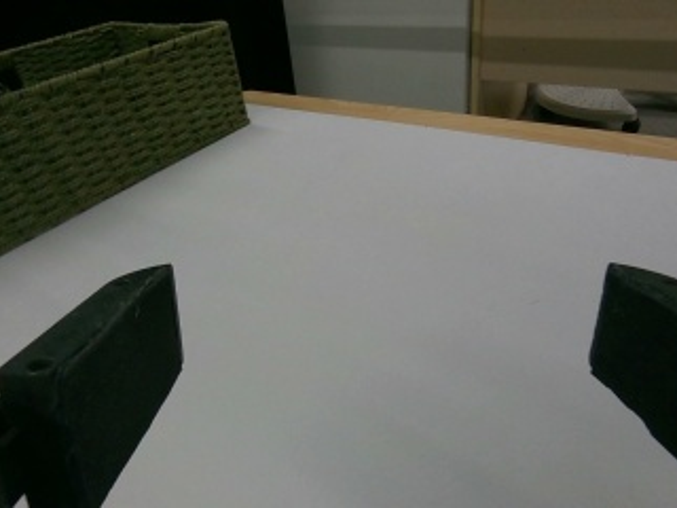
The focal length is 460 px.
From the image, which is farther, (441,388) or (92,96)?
(92,96)

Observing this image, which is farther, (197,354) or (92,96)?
(92,96)

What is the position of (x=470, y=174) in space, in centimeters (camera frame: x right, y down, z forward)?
(11.9, -7.1, 41.2)

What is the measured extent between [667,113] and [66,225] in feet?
6.798

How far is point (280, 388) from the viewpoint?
0.826 ft

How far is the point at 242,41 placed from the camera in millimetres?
1369

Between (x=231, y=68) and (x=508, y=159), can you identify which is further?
(x=231, y=68)

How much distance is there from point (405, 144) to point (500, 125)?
13.1 centimetres

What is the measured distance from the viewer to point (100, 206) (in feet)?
1.512

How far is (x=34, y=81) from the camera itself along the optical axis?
608mm

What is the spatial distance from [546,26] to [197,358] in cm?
141.1

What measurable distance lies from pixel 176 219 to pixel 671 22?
51.84 inches

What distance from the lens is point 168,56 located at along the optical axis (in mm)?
480

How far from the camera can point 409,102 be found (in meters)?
1.654

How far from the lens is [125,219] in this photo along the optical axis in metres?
0.432

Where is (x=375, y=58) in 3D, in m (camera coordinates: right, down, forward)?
(0.133, -0.698, 1.634)

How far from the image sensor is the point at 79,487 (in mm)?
65

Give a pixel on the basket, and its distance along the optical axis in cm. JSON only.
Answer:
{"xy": [64, 136], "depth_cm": 42.2}
